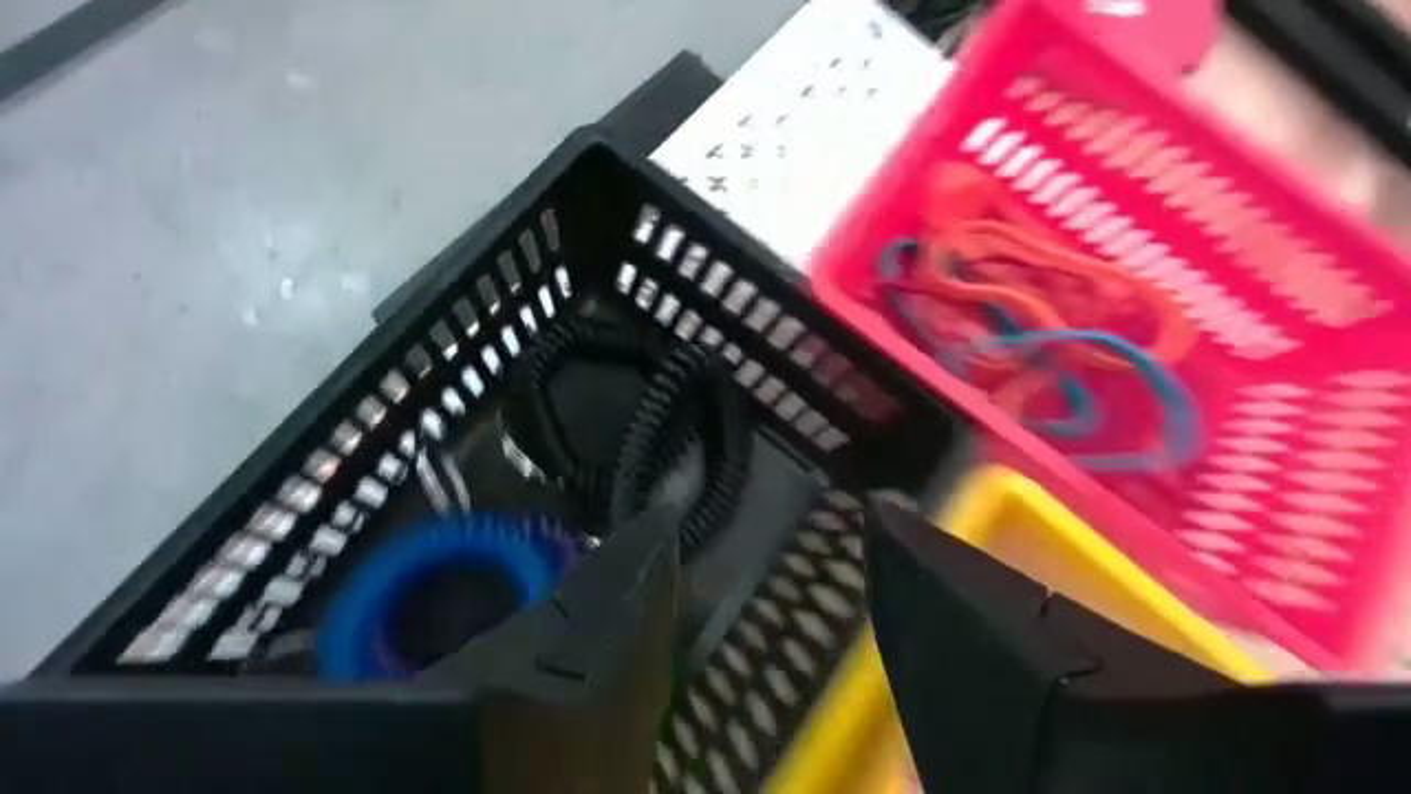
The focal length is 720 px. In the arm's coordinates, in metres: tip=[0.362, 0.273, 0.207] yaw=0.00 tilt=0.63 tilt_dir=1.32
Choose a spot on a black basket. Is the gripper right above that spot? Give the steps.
Black basket: pixel (600, 243)
Spot straight below the gripper: (698, 554)
Error right in the image ≈ -0.028 m
Error up in the image ≈ 0.073 m
Image right, in the arm's axes = (cos(yaw), sin(yaw)) = (cos(0.00), sin(0.00)) = (1.000, 0.000)
Image up, in the arm's axes = (-sin(yaw), cos(yaw)) = (0.000, 1.000)
Move = error right × image right + error up × image up = -0.028 × (1.000, 0.000) + 0.073 × (0.000, 1.000) = (-0.028, 0.073) m
Goal = tip + move = (0.362, 0.273) + (-0.028, 0.073) = (0.334, 0.346) m
Length of the move = √((-0.028)² + 0.073²) = 0.078 m
Lined up (within 0.02 m)? 0.078 ≥ 0.02, so no
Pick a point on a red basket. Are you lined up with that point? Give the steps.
Red basket: pixel (1257, 528)
Spot straight below the gripper: (698, 554)
Error right in the image ≈ 0.148 m
Error up in the image ≈ 0.005 m
Image right, in the arm's axes = (cos(yaw), sin(yaw)) = (cos(0.00), sin(0.00)) = (1.000, 0.000)
Image up, in the arm's axes = (-sin(yaw), cos(yaw)) = (0.000, 1.000)
Move = error right × image right + error up × image up = 0.148 × (1.000, 0.000) + 0.005 × (0.000, 1.000) = (0.148, 0.005) m
Goal = tip + move = (0.362, 0.273) + (0.148, 0.005) = (0.510, 0.278) m
Length of the move = √(0.148² + 0.005²) = 0.148 m
Lined up (within 0.02 m)? 0.148 ≥ 0.02, so no
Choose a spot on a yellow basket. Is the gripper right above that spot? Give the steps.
Yellow basket: pixel (1006, 517)
Spot straight below the gripper: (698, 554)
Error right in the image ≈ 0.060 m
Error up in the image ≈ 0.006 m
Image right, in the arm's axes = (cos(yaw), sin(yaw)) = (cos(0.00), sin(0.00)) = (1.000, 0.000)
Image up, in the arm's axes = (-sin(yaw), cos(yaw)) = (0.000, 1.000)
Move = error right × image right + error up × image up = 0.060 × (1.000, 0.000) + 0.006 × (0.000, 1.000) = (0.060, 0.006) m
Goal = tip + move = (0.362, 0.273) + (0.060, 0.006) = (0.422, 0.279) m
Length of the move = √(0.060² + 0.006²) = 0.060 m
Lined up (within 0.02 m)? 0.060 ≥ 0.02, so no
